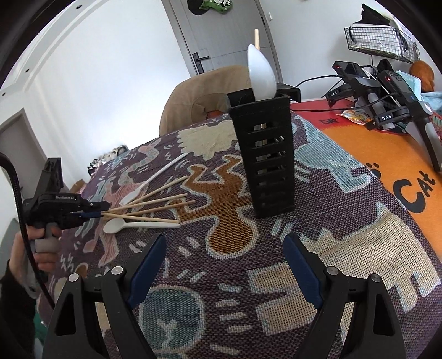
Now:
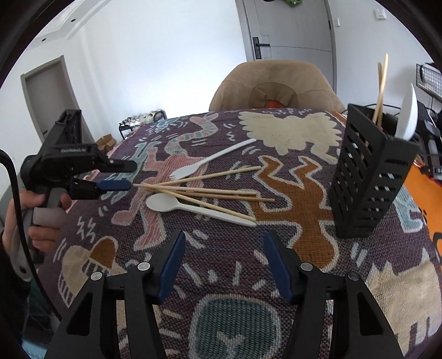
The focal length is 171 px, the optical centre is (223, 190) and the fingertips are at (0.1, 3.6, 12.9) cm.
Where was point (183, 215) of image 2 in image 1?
[129, 231]
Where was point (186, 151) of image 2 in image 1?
[132, 179]
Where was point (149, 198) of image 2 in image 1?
[105, 225]
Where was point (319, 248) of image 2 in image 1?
[236, 232]
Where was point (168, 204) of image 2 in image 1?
[118, 225]
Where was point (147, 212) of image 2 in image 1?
[106, 236]
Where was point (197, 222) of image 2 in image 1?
[139, 234]
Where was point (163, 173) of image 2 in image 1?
[115, 203]
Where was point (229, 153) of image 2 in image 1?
[165, 171]
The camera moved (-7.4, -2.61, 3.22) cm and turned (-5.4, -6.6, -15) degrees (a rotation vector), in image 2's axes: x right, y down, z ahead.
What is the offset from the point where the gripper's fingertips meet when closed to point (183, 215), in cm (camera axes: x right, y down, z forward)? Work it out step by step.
Same point in image 1: (129, 231)
Lens distortion: too large to triangulate
Estimated depth ≈ 21.2 cm
Right of the camera ≈ -5.1 cm
Down from the camera ≈ 3.2 cm
Offset = (right, down, depth) − fingertips = (-5.1, 3.2, 21.2) − (0.1, 3.6, 12.9) = (-5.2, -0.4, 8.3) cm
Is that point where the fingertips would close? no
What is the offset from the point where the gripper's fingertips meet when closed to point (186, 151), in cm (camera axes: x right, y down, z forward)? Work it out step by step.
Same point in image 1: (132, 179)
Lens distortion: too large to triangulate
Estimated depth ≈ 33.0 cm
Right of the camera ≈ -7.6 cm
Down from the camera ≈ -7.8 cm
Offset = (right, down, depth) − fingertips = (-7.6, -7.8, 33.0) − (0.1, 3.6, 12.9) = (-7.7, -11.4, 20.1) cm
Is that point where the fingertips would close? no
